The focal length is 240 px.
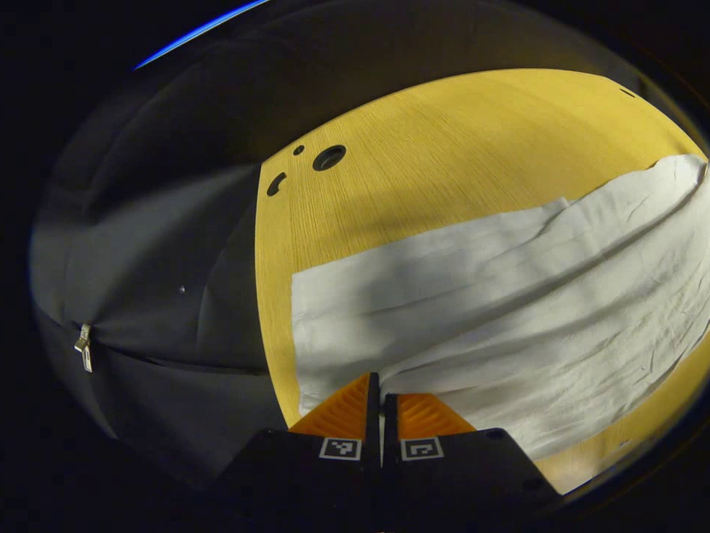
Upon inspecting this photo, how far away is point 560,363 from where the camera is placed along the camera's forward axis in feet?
0.322

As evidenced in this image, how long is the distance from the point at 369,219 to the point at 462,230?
0.094 metres

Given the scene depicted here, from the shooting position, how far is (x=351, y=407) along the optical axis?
0.098 m

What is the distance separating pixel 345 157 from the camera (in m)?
0.291

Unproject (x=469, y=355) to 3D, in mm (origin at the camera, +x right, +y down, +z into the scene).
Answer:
(71, 65, 127)

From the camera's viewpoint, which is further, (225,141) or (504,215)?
(225,141)

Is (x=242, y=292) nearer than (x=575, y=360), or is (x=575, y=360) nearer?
(x=575, y=360)

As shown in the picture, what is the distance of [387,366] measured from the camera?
143 mm

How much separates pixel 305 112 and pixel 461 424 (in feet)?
1.581

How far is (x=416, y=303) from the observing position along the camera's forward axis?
6.67 inches

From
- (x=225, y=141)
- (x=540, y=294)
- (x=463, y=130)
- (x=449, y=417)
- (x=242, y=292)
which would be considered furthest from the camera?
(x=242, y=292)

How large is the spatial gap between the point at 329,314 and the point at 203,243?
0.359 metres

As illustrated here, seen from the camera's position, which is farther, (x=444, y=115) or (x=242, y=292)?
(x=242, y=292)

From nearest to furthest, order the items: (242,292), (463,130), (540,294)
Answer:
(540,294), (463,130), (242,292)

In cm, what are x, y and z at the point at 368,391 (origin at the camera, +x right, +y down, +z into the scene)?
(0.6, 7.9, 11.6)

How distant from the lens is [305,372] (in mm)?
189

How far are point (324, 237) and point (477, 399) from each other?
0.218 metres

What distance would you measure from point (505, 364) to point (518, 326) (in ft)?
0.096

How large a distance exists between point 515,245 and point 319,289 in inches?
6.78

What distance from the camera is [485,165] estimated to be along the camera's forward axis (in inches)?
7.63

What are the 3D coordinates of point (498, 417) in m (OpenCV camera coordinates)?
(0.089, 0.113, 0.103)

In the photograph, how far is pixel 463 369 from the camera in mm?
124

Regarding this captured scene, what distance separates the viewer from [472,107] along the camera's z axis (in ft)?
0.761
